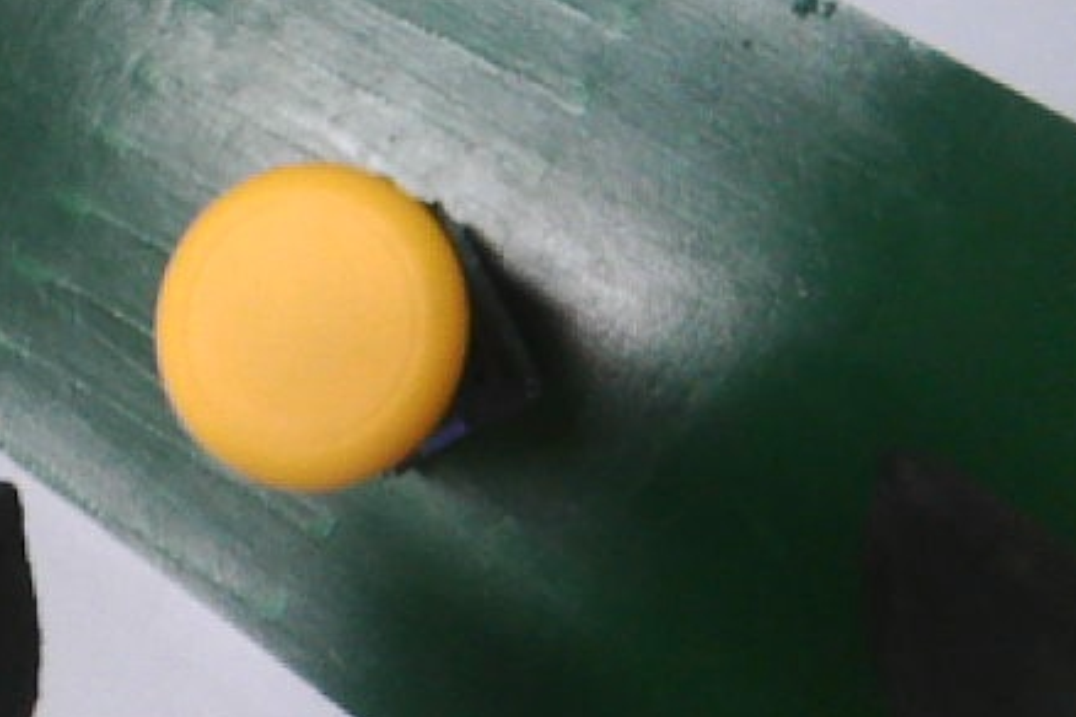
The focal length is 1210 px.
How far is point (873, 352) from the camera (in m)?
0.199
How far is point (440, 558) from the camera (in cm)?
20.8
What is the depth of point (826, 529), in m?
0.197
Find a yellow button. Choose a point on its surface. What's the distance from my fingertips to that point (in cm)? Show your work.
Where the fingertips would meet: pixel (467, 564), depth ≈ 11.7 cm
Yellow button: pixel (310, 308), depth ≈ 13.7 cm
Ahead = object depth - fingertip depth = 13.7 - 11.7 = 2.0 cm
Right of the fingertips ≈ -1.7 cm
Down from the fingertips ≈ -2.3 cm
Distance = sqrt(ahead^2 + right^2 + down^2) = sqrt(2.0^2 + (-1.7)^2 + (-2.3)^2) = 3.5 cm
